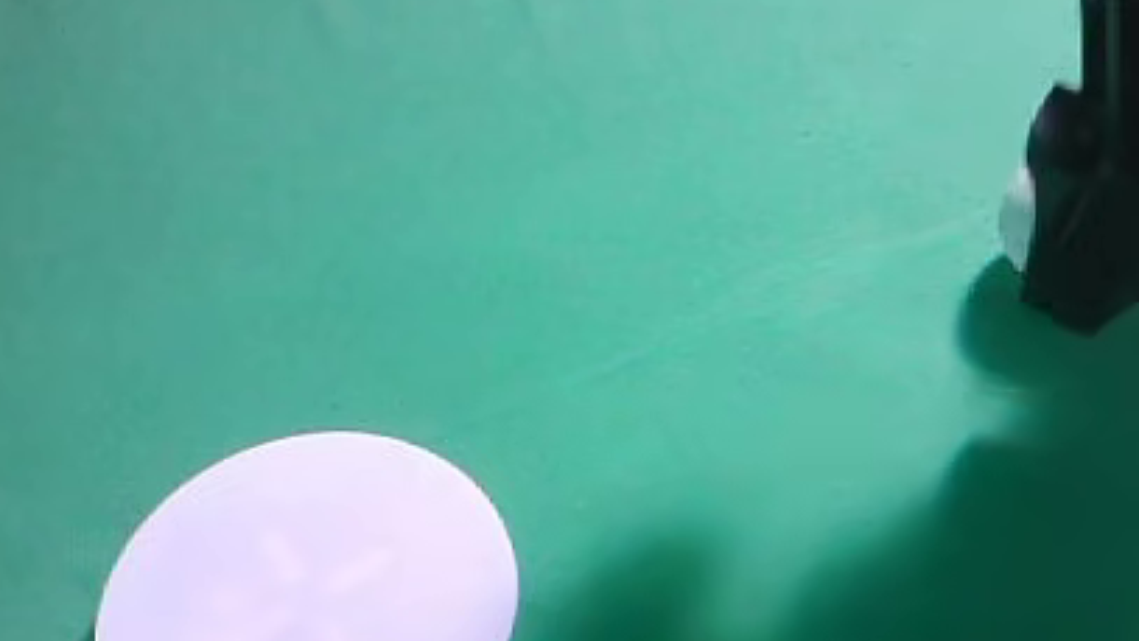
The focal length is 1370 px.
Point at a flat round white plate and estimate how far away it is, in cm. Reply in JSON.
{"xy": [309, 614], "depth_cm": 38.5}
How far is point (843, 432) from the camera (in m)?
0.392
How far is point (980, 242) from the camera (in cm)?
42.1
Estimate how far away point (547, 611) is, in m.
0.379
